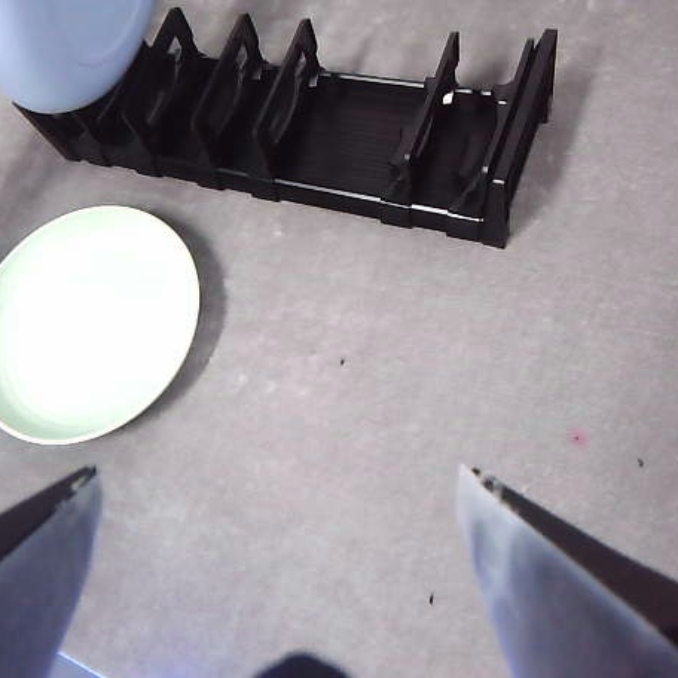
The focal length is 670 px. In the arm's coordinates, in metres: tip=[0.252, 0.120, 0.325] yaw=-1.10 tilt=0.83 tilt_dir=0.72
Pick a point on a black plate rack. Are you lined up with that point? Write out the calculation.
Black plate rack: pixel (427, 155)
Where the gripper would land if it went straight down: (420, 601)
Offset right in the image: about 0.031 m
Offset up in the image: about 0.312 m
Image right, in the arm's axes = (cos(yaw), sin(yaw)) = (cos(-1.10), sin(-1.10)) = (0.454, -0.891)
Image up, in the arm's axes = (-sin(yaw), cos(yaw)) = (0.891, 0.454)
Move = offset right * image right + offset up * image up = 0.031 * (0.454, -0.891) + 0.312 * (0.891, 0.454) = (0.292, 0.114) m
Target = tip + move = (0.252, 0.120) + (0.292, 0.114) = (0.544, 0.234) m
Distance to move = sqrt(0.292^2 + 0.114^2) = 0.313 m
Lined up (within 0.02 m)? 0.313 >= 0.02, so no
